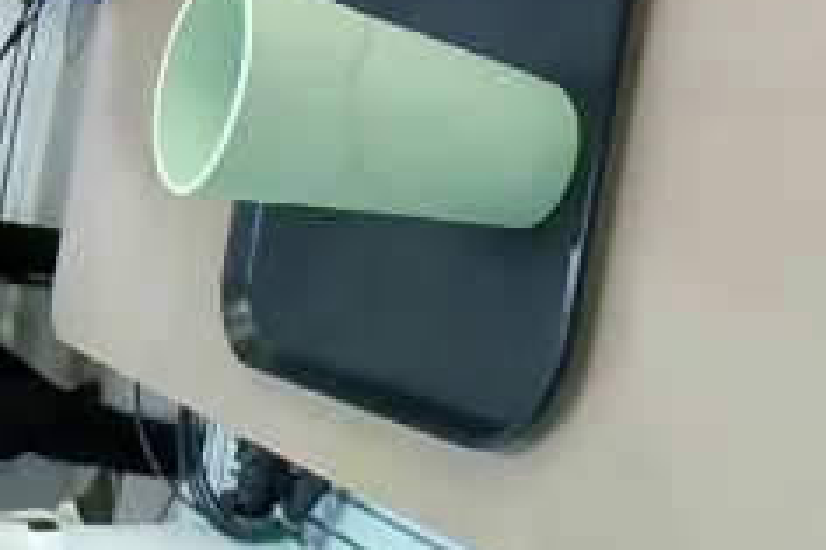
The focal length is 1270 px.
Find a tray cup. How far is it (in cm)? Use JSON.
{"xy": [292, 96], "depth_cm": 43.0}
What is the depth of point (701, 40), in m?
0.476
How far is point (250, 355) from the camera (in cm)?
72.9
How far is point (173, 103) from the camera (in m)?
0.483
